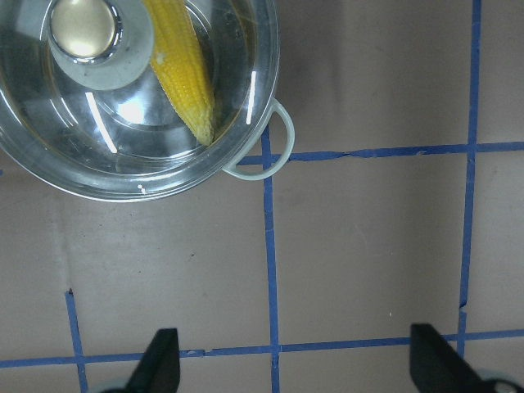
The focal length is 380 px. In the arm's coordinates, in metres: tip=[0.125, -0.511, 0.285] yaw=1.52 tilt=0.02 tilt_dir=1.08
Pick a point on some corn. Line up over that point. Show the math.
Corn: at (177, 59)
Spot straight below the gripper: (269, 216)
Gap right in the image ~ -0.078 m
Gap up in the image ~ 0.154 m
Image right, in the arm's axes = (cos(yaw), sin(yaw)) = (cos(1.52), sin(1.52)) = (0.051, 0.999)
Image up, in the arm's axes = (-sin(yaw), cos(yaw)) = (-0.999, 0.051)
Move = gap right * image right + gap up * image up = -0.078 * (0.051, 0.999) + 0.154 * (-0.999, 0.051) = (-0.158, -0.070) m
New position = tip + move = (0.125, -0.511) + (-0.158, -0.070) = (-0.033, -0.581) m
Distance to move = sqrt((-0.158)**2 + (-0.070)**2) = 0.173 m
Lined up before the move (within 0.02 m)? 0.173 >= 0.02, so no
